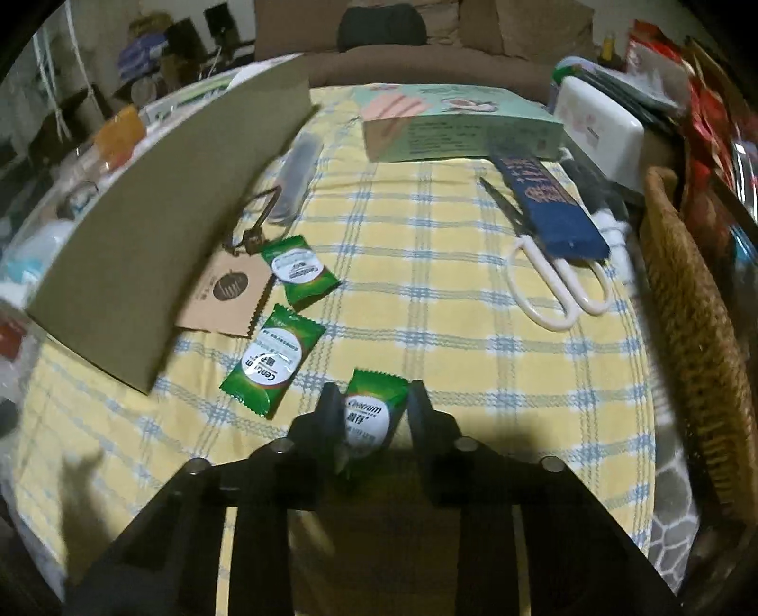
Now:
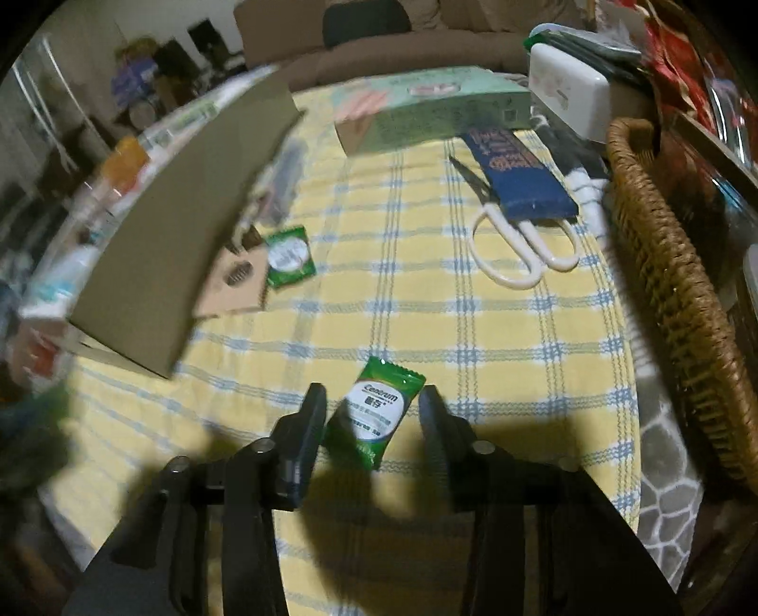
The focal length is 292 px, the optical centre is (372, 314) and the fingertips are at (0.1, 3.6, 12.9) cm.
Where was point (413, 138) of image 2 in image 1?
[442, 152]
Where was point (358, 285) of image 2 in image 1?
[385, 309]
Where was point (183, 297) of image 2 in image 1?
[169, 298]
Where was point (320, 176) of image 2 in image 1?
[338, 178]
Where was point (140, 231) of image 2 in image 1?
[126, 212]
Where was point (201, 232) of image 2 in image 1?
[195, 224]
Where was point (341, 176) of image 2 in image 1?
[363, 181]
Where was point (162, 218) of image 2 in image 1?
[153, 201]
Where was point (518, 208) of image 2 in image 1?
[557, 244]
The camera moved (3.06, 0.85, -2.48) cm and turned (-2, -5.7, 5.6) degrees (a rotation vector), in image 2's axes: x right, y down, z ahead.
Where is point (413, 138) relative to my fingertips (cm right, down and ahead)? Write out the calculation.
Match in image 1: (442, 152)
Lens distortion: large, but it mostly cancels out here
Without the rotation = (442, 152) rotated by (2, 5.7, -5.6) degrees = (458, 126)
Disparity in x = 458 - 413 = 45 px
Pixels from centre = 458 - 372 = 86 px
Depth = (focal length * move right - pixels from centre * move ahead) / disparity = (292 * 3.06 - 86 * (-2.48)) / 45 = (893.52 - (-213.28)) / 45 = 1106.8 / 45 = 24.6 cm
Right of the camera ~ 4.1 cm
Down from the camera ~ -17.2 cm
From the fingertips = (right, down, depth) - fingertips = (4.1, -17.2, 24.6) - (0.1, 3.6, 12.9) = (4.0, -20.8, 11.7) cm
Between the fingers? no
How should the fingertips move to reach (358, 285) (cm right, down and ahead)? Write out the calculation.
Match in image 1: (385, 309)
Lens distortion: small
Without the rotation = (385, 309) rotated by (2, 5.7, -5.6) degrees = (413, 296)
Disparity in x = 413 - 358 = 55 px
Pixels from centre = 413 - 372 = 41 px
Depth = (focal length * move right - pixels from centre * move ahead) / disparity = (292 * 3.06 - 41 * (-2.48)) / 55 = (893.52 - (-101.68)) / 55 = 995.2 / 55 = 18.1 cm
Right of the camera = (x - centre x) * depth / focal length = (358 - 372) * 18.1 / 292 = -0.9 cm
Down from the camera = (y - centre y) * depth / focal length = (285 - 314) * 18.1 / 292 = -1.8 cm
From the fingertips = (right, down, depth) - fingertips = (-0.9, -1.8, 18.1) - (0.1, 3.6, 12.9) = (-1.0, -5.4, 5.2) cm
Between the fingers? no
